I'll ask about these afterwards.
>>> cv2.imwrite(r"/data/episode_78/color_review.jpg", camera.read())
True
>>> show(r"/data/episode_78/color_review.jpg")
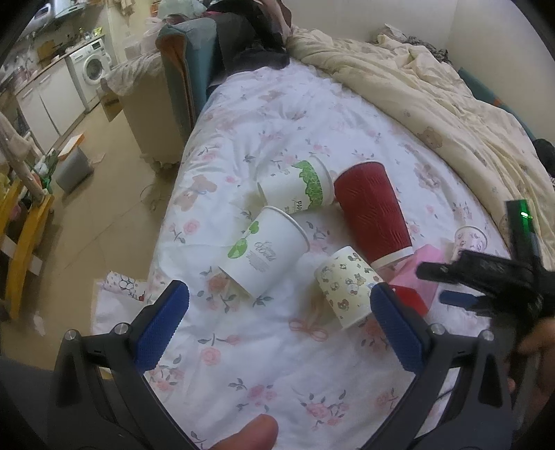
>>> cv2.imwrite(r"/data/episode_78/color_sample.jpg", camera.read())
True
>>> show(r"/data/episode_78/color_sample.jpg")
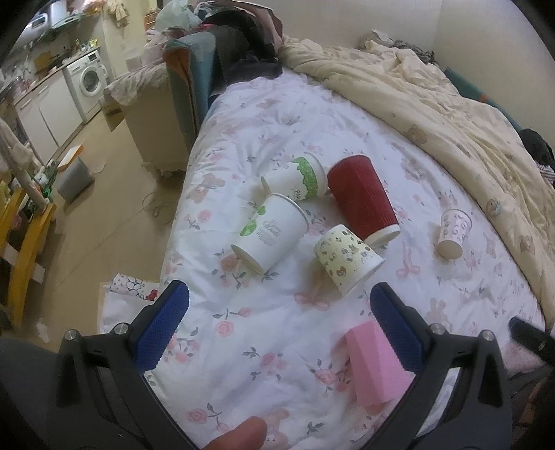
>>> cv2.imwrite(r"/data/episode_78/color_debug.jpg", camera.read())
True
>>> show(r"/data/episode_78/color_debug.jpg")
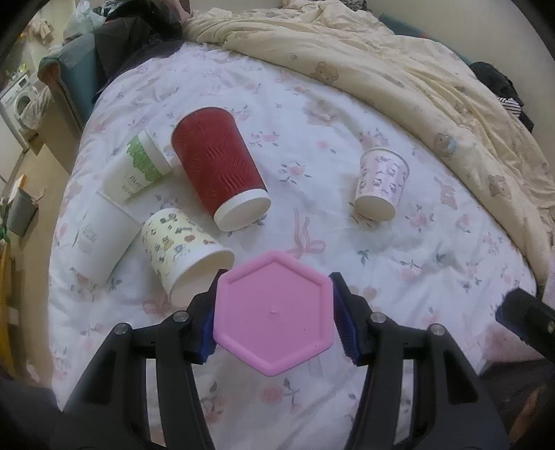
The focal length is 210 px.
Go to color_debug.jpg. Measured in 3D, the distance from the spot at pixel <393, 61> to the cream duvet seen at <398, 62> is 2.0 cm.
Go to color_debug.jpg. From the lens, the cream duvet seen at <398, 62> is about 45.2 cm away.
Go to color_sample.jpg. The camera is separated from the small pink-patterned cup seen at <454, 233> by 26.8 cm.
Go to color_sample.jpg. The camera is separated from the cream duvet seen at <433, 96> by 61.0 cm.
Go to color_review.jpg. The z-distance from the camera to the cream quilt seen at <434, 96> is 51.4 cm.
